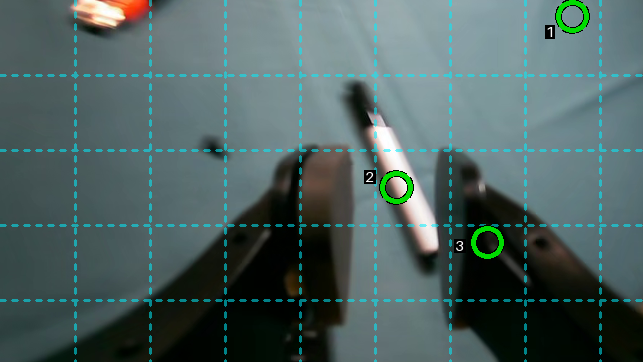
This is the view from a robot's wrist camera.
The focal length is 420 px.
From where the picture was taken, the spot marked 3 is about 3 inches away.
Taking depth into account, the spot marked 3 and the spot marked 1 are 20 inches apart.
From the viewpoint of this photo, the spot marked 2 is 12 inches away.
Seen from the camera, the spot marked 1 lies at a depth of 18 inches.
